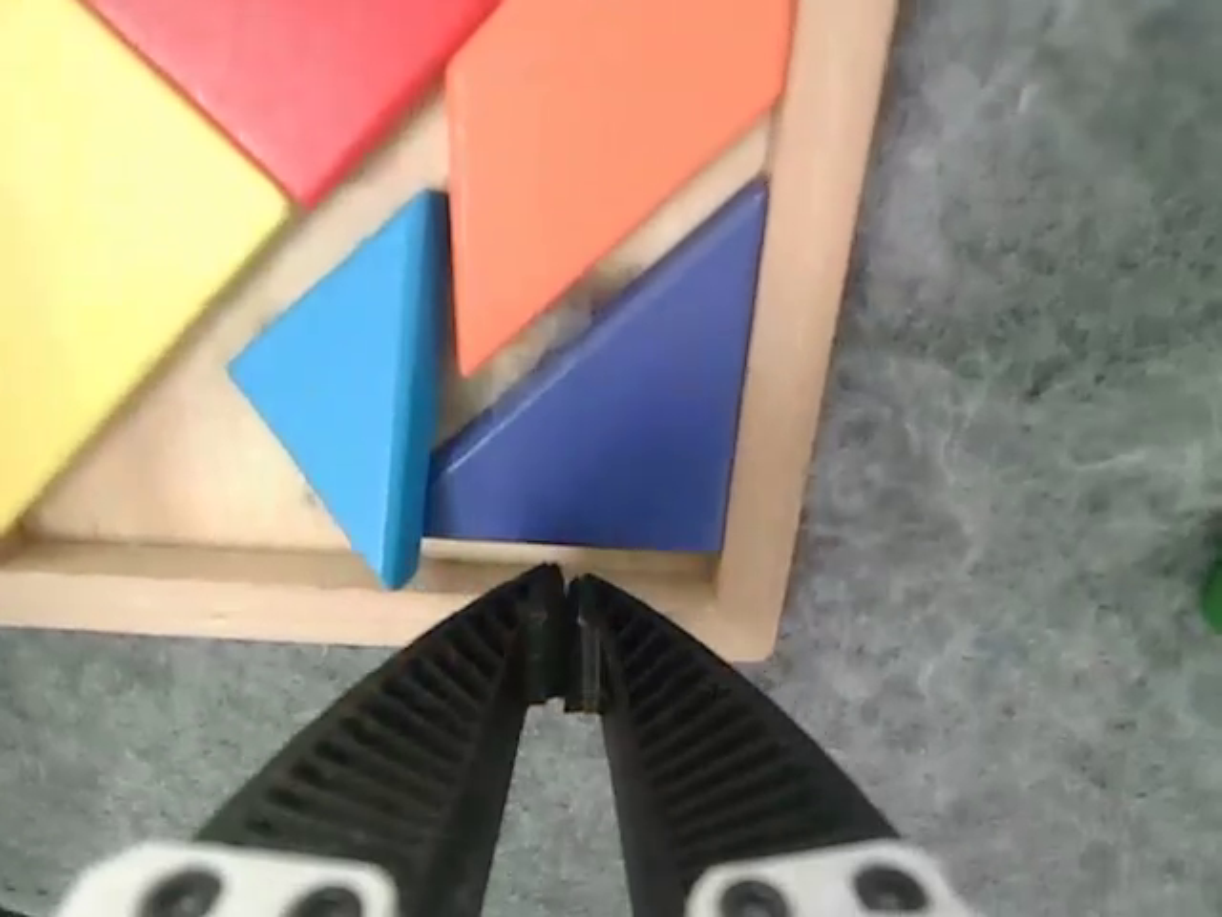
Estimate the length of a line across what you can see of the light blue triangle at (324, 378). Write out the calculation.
True span ≈ 2.7 cm
Endpoints: (229, 367), (441, 393)
Span in pixels = √((441 − 229)² + (393 − 367)²) = 214 px
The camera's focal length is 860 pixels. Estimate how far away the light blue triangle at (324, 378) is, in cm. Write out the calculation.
Depth = focal length × true span ÷ span in pixels = 860 × 2.7 ÷ 214 = 10.9 cm
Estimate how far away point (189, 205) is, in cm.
10.3
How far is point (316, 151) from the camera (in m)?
0.100
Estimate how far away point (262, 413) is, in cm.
11.4
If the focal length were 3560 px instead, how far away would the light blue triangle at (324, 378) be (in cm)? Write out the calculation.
Depth = focal length × true span ÷ span in pixels = 3560 × 2.7 ÷ 214 = 44.9 cm
